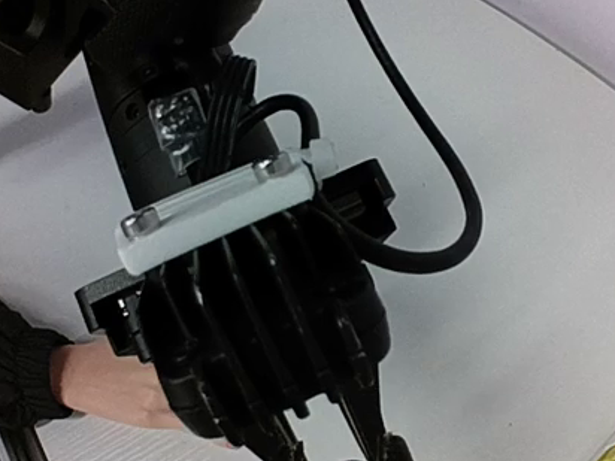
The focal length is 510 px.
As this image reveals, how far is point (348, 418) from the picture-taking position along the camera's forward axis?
0.158 meters

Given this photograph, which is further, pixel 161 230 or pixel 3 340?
pixel 3 340

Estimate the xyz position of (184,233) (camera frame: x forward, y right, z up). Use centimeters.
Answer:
(8.2, -2.0, -0.1)

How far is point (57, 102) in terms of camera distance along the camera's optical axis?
582 mm

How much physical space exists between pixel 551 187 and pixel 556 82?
16.5 centimetres

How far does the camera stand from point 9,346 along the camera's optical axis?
0.335 meters

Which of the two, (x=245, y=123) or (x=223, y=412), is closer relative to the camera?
(x=223, y=412)

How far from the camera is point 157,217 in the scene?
0.088 m

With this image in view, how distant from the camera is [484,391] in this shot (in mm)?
359

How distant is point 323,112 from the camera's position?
53.2 centimetres

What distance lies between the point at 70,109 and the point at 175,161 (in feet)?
1.649

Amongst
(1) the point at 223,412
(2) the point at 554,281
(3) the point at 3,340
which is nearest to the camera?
(1) the point at 223,412

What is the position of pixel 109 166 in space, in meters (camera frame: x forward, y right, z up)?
(0.512, -0.209, 0.066)

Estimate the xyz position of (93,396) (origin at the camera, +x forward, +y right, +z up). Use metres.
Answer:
(0.343, -0.158, -0.122)

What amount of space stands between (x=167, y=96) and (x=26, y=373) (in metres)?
0.280

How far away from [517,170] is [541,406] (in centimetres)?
23.2

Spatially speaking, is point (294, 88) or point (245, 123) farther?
point (294, 88)

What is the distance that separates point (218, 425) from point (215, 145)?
0.097 m

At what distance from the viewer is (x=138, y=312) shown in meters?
0.077

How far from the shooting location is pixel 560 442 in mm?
329

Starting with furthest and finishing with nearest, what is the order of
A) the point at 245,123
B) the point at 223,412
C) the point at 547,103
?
the point at 547,103 > the point at 245,123 > the point at 223,412

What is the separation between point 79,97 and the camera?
0.583m

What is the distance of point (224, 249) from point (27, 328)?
345 mm
